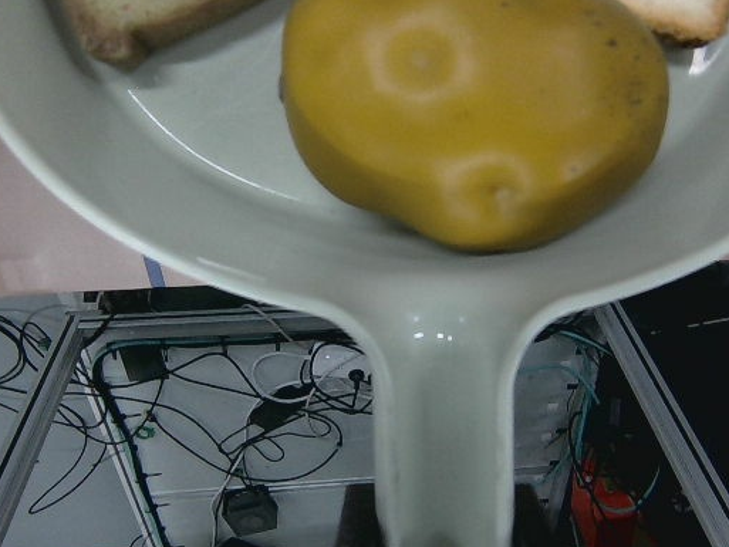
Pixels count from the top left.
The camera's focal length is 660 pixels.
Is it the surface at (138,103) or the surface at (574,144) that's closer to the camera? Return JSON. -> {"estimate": "surface at (574,144)"}
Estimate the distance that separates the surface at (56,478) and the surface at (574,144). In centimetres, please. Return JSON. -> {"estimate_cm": 188.6}
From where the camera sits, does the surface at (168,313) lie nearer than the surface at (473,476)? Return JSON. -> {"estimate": false}
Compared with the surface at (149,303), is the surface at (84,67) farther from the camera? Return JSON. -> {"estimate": false}
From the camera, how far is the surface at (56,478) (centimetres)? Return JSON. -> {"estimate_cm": 173.2}
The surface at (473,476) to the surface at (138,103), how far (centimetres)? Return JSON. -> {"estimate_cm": 13.5}
